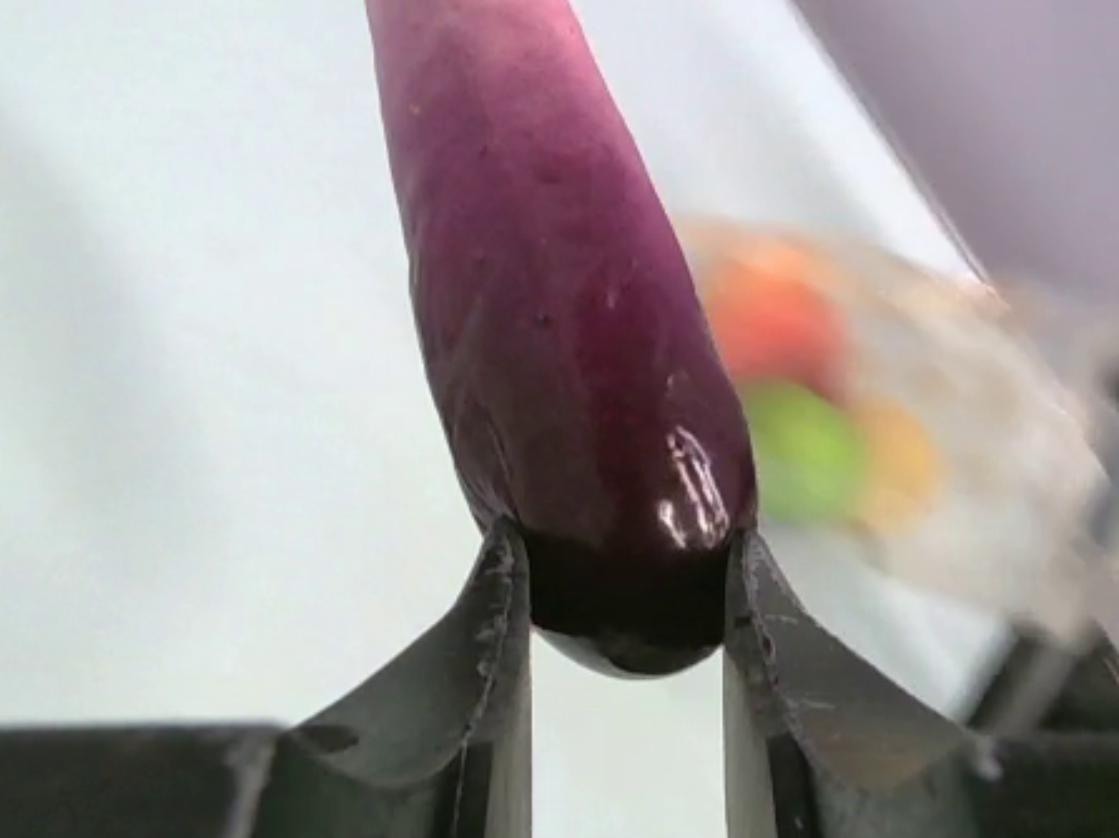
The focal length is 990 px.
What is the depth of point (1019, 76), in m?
0.749
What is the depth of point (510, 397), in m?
0.136
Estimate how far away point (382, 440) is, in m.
0.460
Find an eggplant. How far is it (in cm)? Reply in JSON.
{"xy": [545, 262], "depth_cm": 13.9}
